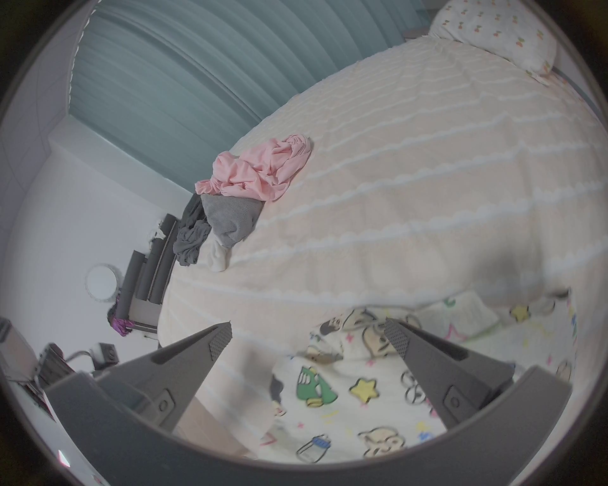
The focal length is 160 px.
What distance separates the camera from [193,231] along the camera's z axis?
0.569 meters

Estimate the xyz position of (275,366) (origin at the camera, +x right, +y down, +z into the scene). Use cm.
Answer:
(-3.3, 14.5, 16.4)

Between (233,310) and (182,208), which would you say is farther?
(182,208)

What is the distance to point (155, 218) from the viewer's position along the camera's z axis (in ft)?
5.772

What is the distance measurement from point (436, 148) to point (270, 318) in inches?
14.40

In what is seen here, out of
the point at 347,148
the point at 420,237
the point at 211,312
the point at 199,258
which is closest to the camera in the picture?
the point at 420,237

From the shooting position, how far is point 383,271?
0.173 meters

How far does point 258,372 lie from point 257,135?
1065mm

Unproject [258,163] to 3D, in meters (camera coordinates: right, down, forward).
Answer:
(-0.113, -0.202, 0.381)

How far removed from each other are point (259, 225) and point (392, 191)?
0.281m

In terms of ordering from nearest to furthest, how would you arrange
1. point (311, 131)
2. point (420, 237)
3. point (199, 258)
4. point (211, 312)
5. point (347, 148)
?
point (420, 237), point (347, 148), point (211, 312), point (311, 131), point (199, 258)

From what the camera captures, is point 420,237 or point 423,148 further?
point 423,148

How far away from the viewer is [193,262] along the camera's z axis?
55.6 centimetres

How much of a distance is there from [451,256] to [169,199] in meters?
2.732

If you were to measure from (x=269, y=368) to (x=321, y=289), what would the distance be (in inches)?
5.75

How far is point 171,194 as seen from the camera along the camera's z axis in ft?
6.119

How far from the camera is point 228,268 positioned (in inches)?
15.14

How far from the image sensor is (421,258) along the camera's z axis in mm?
152

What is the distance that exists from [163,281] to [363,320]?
7.805ft

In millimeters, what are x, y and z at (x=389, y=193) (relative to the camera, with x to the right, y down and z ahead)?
(118, -69, 205)

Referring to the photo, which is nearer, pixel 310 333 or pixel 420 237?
pixel 420 237

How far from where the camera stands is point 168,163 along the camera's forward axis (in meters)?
1.577

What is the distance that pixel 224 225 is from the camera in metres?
0.356
